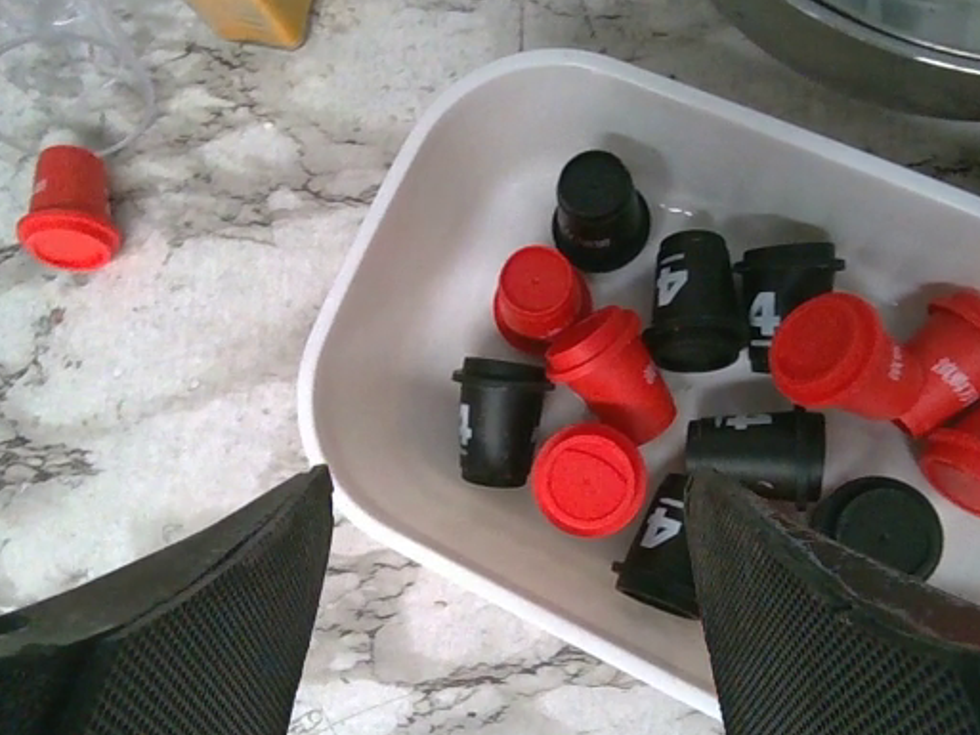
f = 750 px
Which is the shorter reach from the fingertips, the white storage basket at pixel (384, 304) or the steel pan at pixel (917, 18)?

the white storage basket

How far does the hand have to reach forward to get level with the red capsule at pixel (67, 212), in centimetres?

15.9cm

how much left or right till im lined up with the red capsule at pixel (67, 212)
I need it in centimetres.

left by 17.0cm

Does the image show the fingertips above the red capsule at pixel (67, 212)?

no

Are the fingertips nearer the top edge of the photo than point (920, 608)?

yes

